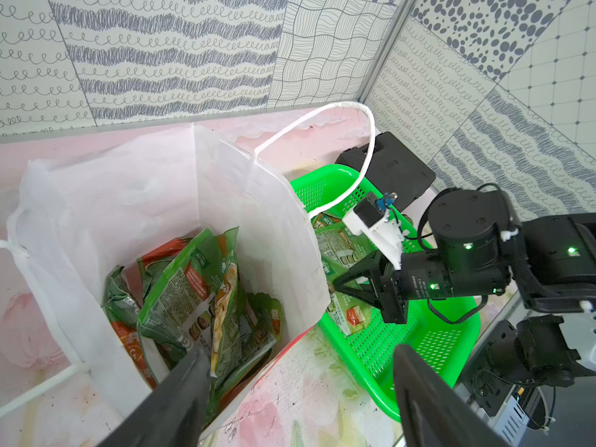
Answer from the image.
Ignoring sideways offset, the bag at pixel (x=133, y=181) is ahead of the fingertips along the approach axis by 162 mm.
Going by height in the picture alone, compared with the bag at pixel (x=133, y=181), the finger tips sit lower.
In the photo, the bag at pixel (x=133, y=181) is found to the left of the gripper.
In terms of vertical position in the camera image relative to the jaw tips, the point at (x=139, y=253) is further up.
